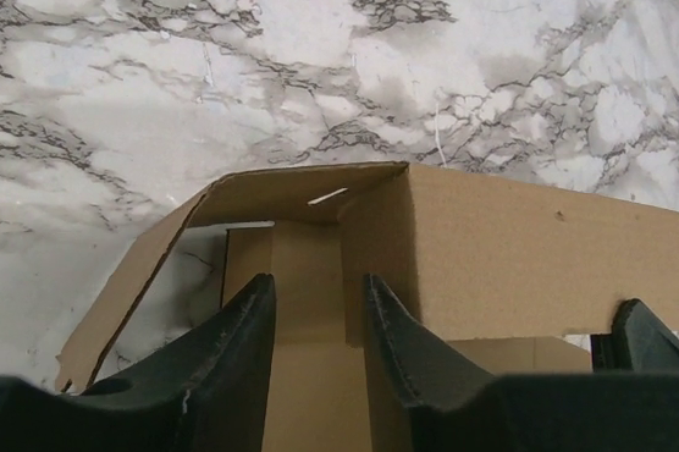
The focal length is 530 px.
How far sideways must you move the gripper to be aligned with the box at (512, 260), in centimetres? Don't use digits.
Right six centimetres.
What is the depth gap between the gripper fingertips and the box, along the approach direction only, in centimetres? Don't use digits.
One centimetre.
